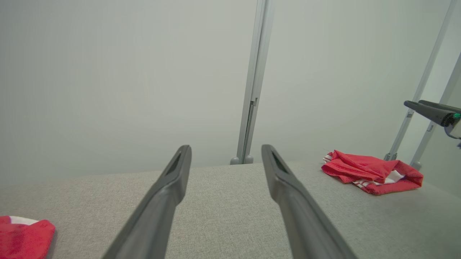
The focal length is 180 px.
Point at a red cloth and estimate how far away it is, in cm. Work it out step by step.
Position in the image: (351, 167)
Edge pixels: (321, 166), (422, 183)
Apparent size = √((422 - 321)² + (183 - 166)²) = 102 px
Physical size ≈ 25.0 cm
Depth = focal length × physical size / apparent size = 180 × 25.0 / 102 = 44.1 cm
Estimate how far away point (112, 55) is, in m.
0.51
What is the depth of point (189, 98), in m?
0.63
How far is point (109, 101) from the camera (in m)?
0.55
